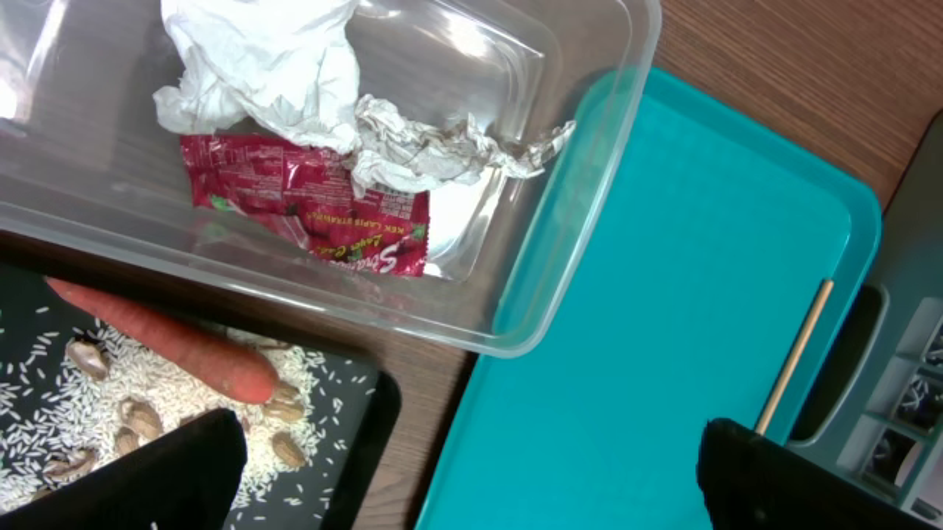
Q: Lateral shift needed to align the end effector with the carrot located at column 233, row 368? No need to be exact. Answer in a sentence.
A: Measured left/right from the fingertips, the carrot located at column 233, row 368 sits 13 centimetres to the left.
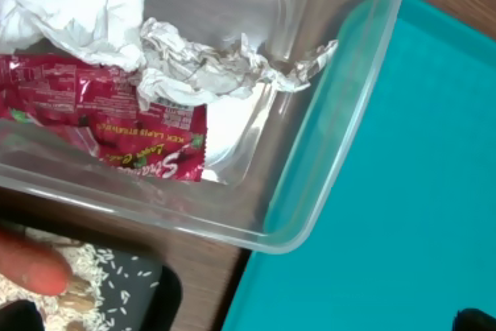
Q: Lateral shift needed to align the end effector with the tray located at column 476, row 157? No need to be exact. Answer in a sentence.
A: Measured left/right from the fingertips, the tray located at column 476, row 157 sits 20 centimetres to the right.
